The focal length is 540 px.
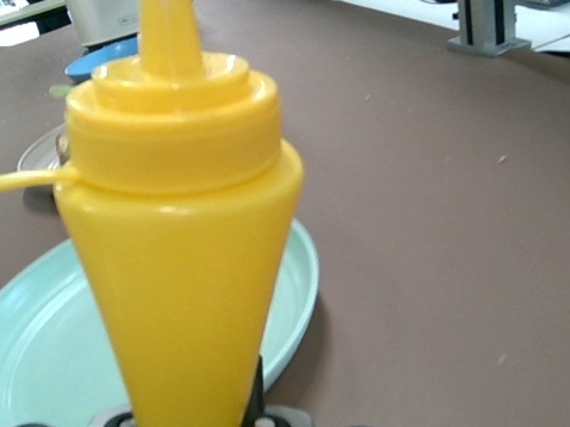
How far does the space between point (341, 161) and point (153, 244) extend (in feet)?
1.15

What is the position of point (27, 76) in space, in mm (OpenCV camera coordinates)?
(-492, -262, 991)

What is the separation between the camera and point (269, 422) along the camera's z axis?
0.395 ft

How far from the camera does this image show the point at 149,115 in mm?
77

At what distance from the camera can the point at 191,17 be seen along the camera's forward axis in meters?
0.08

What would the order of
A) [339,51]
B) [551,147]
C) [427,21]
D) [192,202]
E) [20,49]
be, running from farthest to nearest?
[20,49] > [427,21] > [339,51] > [551,147] > [192,202]

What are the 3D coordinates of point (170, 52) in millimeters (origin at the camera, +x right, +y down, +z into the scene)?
(-17, -24, 79)

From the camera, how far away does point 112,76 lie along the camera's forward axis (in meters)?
0.08

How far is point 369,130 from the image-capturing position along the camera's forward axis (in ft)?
1.50

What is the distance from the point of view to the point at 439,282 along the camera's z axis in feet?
0.94

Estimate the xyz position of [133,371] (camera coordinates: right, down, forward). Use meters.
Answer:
(-0.027, 0.028, 0.095)

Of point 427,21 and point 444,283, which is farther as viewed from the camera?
point 427,21

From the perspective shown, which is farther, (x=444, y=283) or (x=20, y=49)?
(x=20, y=49)

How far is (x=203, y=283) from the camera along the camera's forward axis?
3.32 inches

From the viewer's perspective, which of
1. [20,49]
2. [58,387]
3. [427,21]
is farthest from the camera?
[20,49]

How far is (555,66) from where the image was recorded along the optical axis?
1.560ft

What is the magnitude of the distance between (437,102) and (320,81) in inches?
6.13

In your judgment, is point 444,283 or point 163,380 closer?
point 163,380

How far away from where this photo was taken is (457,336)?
0.25m

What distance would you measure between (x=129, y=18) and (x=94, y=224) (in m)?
1.07

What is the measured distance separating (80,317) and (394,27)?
0.55 meters

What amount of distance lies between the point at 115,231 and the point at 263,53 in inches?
27.11

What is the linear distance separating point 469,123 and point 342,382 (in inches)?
10.15
